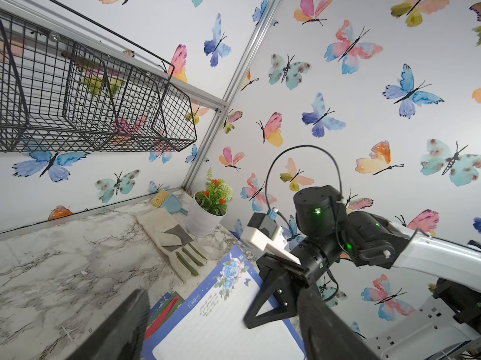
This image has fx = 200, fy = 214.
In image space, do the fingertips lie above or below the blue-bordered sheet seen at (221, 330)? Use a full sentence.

The fingertips appear above the blue-bordered sheet seen at (221, 330) in the image.

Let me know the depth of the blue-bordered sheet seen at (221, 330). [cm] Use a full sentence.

In camera coordinates, the blue-bordered sheet seen at (221, 330) has a depth of 25.4 cm.

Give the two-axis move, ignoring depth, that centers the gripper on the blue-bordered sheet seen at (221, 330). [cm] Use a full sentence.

You point straight at the blue-bordered sheet seen at (221, 330) after moving 0.1 cm to the left and 18.1 cm down.

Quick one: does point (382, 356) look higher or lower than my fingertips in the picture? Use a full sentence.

Point (382, 356) is lower in the picture.

